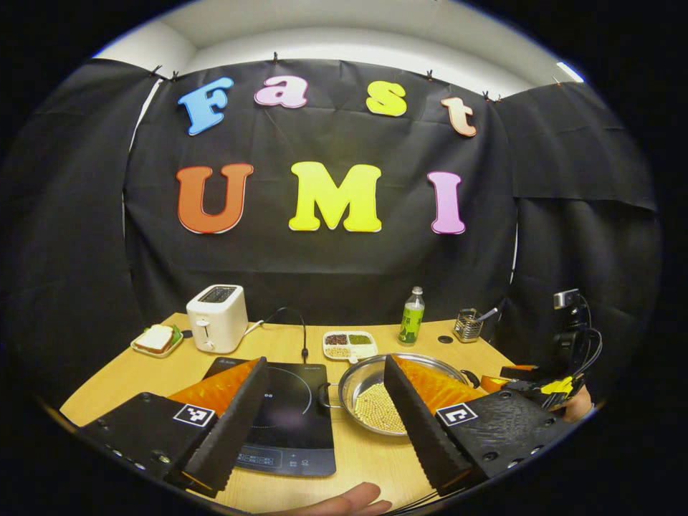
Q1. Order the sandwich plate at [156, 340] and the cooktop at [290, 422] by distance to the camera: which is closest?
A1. the cooktop

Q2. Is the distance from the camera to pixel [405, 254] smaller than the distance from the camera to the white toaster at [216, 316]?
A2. no

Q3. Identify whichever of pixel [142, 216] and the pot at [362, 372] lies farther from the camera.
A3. pixel [142, 216]

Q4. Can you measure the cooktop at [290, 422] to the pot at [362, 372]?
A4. 188 mm

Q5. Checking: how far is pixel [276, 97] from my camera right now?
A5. 700 mm

